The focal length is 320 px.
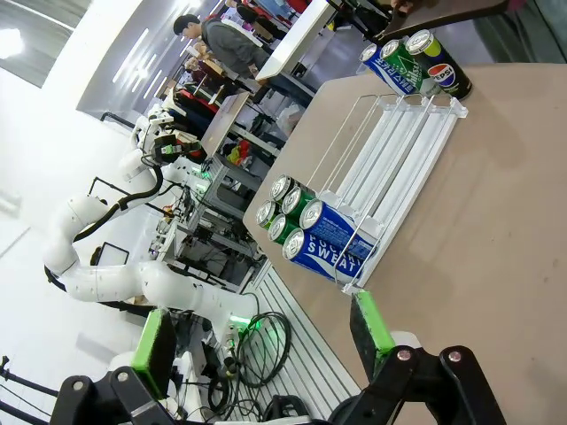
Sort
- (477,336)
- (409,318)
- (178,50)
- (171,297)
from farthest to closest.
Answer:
(178,50)
(171,297)
(409,318)
(477,336)

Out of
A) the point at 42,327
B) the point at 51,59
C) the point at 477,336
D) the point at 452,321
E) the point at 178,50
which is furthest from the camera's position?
the point at 178,50

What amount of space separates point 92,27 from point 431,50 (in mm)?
4216

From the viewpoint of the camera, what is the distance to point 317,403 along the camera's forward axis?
2.161 feet

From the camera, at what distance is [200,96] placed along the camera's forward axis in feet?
12.100

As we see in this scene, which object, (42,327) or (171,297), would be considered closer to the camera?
(171,297)

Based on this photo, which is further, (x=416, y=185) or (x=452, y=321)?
(x=416, y=185)

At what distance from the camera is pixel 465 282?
1.213 feet

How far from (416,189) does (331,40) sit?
14.674 feet

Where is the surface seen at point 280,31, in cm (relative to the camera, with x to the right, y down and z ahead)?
(-4.9, -269.4, 407.5)

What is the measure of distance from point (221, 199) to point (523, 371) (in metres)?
2.629

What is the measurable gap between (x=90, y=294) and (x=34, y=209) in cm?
380.1

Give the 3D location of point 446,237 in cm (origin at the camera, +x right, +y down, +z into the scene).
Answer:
(23.6, 2.6, 42.5)

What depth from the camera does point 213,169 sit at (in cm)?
282.4

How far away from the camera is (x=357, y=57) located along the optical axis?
3182mm

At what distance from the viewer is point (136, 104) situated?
5.435m

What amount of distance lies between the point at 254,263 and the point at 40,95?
3.420 metres

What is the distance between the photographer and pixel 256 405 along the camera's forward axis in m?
0.819

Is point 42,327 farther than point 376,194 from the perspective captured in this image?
Yes

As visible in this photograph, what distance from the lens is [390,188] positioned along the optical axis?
0.565 metres

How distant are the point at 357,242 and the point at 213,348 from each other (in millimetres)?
917

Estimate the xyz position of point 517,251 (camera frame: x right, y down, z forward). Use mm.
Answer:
(287, 40, 321)

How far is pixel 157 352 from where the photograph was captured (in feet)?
0.351
